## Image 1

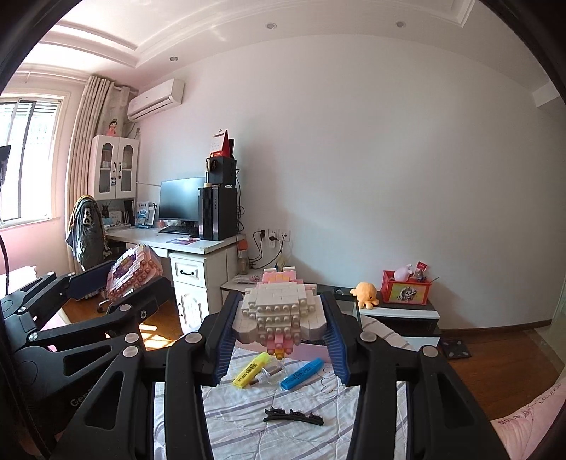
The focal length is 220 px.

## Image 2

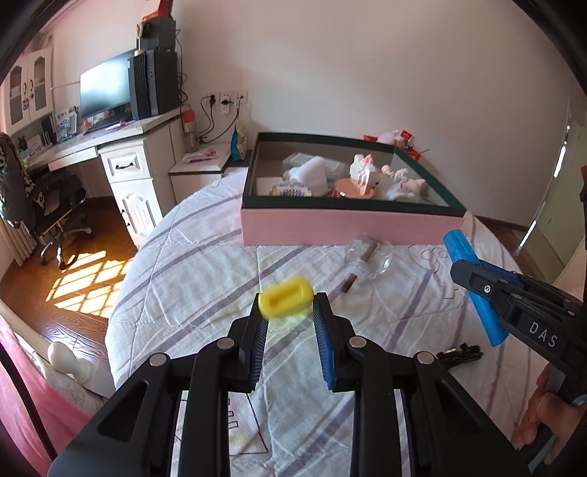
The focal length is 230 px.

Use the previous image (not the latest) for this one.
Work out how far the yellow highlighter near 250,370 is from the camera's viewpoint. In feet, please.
approximately 1.2 feet
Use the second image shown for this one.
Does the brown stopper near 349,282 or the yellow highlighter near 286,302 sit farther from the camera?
the brown stopper
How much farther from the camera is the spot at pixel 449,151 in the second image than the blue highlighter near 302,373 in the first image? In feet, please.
3.1 feet
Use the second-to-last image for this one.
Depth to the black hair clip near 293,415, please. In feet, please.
approximately 0.8 feet
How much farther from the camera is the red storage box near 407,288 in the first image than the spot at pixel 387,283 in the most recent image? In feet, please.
3.4 feet
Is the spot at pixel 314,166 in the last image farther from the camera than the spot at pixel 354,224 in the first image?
no
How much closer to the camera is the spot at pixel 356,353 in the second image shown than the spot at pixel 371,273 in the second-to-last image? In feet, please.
4.7 feet
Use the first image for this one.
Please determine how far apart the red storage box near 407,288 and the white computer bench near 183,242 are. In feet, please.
approximately 5.0 feet
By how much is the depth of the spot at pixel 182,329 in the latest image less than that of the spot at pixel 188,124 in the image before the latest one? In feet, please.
5.3 feet
